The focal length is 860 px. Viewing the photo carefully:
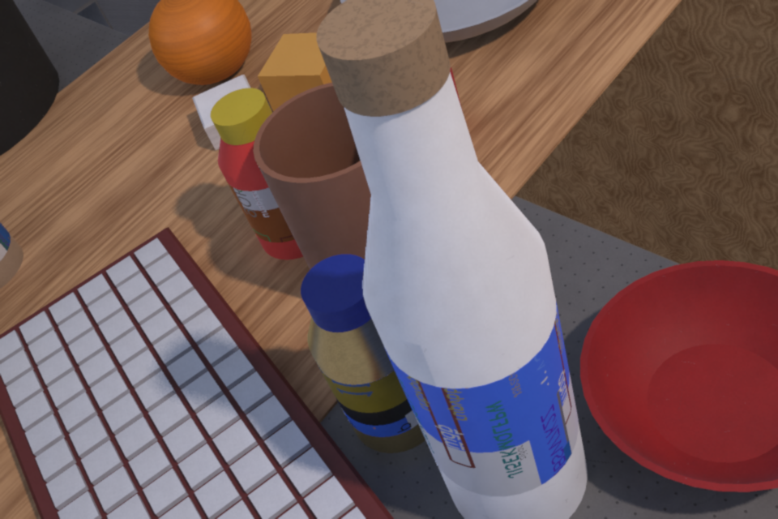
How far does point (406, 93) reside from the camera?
0.673ft

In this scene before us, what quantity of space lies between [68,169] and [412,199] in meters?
0.45

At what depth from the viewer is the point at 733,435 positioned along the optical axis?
35.4 centimetres

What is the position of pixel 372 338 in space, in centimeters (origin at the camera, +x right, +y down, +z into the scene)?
(-0.7, 3.2, 34.2)

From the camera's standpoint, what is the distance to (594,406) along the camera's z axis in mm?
349

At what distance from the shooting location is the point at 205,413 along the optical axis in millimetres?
414

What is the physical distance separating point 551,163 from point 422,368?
0.85m

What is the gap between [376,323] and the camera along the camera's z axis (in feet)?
0.88

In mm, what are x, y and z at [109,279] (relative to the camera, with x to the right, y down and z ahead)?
(-164, 12, 502)

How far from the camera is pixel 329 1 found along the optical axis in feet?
2.22

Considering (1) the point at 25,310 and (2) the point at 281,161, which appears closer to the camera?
(2) the point at 281,161

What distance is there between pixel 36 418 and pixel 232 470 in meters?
0.12

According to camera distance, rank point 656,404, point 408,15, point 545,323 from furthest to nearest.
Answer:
point 656,404, point 545,323, point 408,15

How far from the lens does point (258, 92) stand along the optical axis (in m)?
0.45

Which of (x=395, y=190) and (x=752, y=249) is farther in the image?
(x=752, y=249)

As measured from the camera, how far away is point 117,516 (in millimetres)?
388

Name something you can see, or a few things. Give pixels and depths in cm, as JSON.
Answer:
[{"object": "bottle", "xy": [455, 273], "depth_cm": 24.2}]

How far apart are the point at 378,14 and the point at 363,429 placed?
22.2cm
